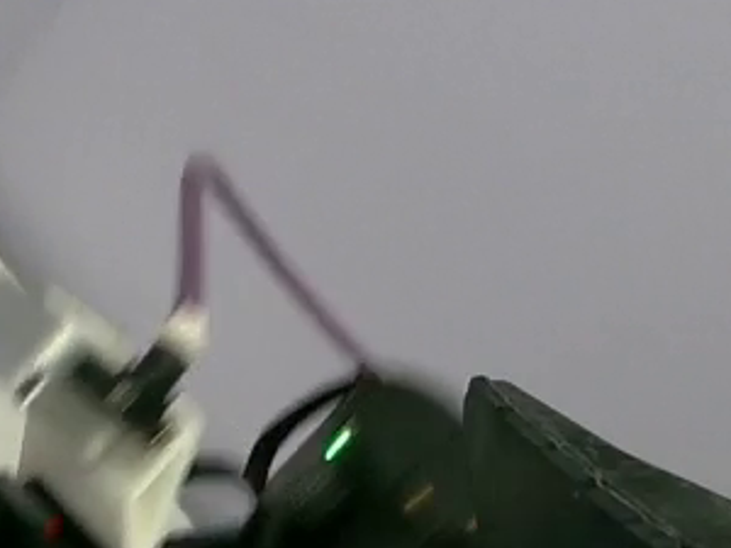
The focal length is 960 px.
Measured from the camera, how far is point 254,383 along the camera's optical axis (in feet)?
3.018

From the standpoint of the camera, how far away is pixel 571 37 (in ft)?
2.505

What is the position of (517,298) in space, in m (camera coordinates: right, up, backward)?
(0.123, -0.020, -0.813)

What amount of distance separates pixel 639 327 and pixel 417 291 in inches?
7.16

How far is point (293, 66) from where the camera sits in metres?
0.853

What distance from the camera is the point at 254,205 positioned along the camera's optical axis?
889 mm

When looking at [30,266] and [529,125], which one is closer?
[529,125]

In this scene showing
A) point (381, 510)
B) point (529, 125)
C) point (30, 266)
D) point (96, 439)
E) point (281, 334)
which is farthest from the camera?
point (30, 266)

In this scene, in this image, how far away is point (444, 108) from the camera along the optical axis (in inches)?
31.85

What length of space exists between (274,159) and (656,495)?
2.608ft

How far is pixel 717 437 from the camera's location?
30.40 inches

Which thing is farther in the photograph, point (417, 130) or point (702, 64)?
point (417, 130)

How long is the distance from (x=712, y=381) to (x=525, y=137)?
0.236 m

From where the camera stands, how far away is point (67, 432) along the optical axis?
239 mm

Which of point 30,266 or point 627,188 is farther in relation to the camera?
point 30,266

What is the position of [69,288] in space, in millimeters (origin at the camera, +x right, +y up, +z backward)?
(-314, -15, -985)

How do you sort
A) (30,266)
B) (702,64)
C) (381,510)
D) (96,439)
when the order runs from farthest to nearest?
(30,266)
(702,64)
(381,510)
(96,439)

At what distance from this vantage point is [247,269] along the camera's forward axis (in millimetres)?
903

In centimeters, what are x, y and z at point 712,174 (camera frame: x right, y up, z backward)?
(25.3, 7.3, -74.2)

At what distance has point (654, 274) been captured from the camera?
0.769 metres

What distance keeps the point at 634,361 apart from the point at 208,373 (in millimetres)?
396

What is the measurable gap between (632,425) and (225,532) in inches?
21.49

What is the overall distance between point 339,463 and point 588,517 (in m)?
0.179
